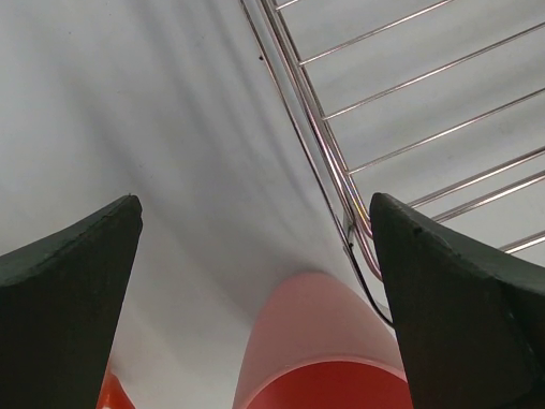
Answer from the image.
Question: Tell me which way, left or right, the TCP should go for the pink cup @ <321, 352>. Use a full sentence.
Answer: With the gripper as reference, the pink cup @ <321, 352> sits to the right.

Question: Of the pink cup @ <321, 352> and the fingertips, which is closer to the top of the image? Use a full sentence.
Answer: The fingertips are closer to the top edge than the pink cup @ <321, 352>.

